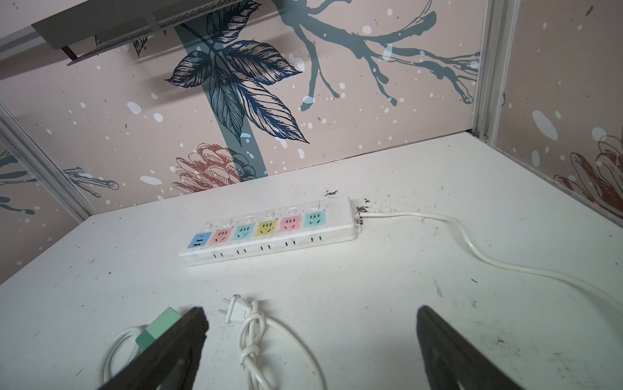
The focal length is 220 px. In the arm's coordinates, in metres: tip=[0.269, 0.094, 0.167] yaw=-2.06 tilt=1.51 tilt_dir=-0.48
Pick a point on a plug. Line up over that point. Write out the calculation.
Plug: at (238, 310)
Going straight down, the gripper lands: below the image
Gap right in the image ≈ -0.121 m
Gap up in the image ≈ 0.106 m
Image right, in the arm's axes = (cos(yaw), sin(yaw)) = (cos(-2.06), sin(-2.06)) = (-0.470, -0.883)
Image up, in the arm's axes = (-sin(yaw), cos(yaw)) = (0.883, -0.470)
Move = gap right * image right + gap up * image up = -0.121 * (-0.470, -0.883) + 0.106 * (0.883, -0.470) = (0.150, 0.057) m
New position = tip + move = (0.269, 0.094) + (0.150, 0.057) = (0.419, 0.151) m
Distance to move = sqrt(0.150^2 + 0.057^2) = 0.160 m
Lined up before moving (within 0.02 m)? 0.160 >= 0.02, so no
